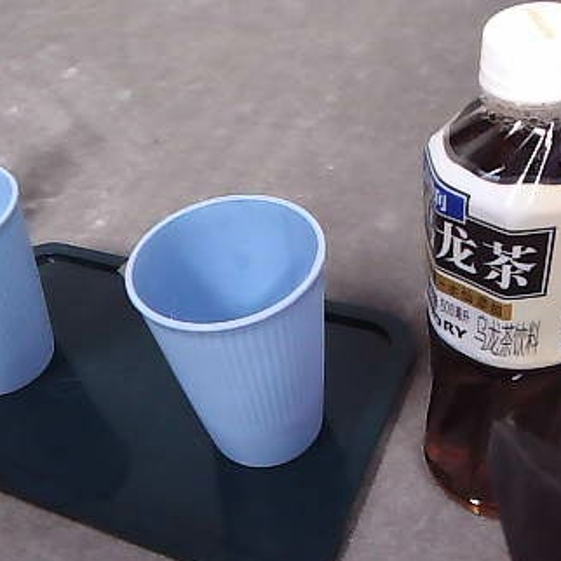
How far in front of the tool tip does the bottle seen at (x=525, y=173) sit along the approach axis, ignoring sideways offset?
Roughly 4.4in
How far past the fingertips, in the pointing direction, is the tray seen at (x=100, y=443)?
Roughly 8.9in
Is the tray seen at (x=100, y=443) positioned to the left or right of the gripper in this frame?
Left
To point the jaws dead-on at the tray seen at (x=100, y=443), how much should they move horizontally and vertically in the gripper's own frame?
Left by 2.6in, then down by 6.0in
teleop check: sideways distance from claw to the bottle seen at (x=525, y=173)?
Right by 3.2in
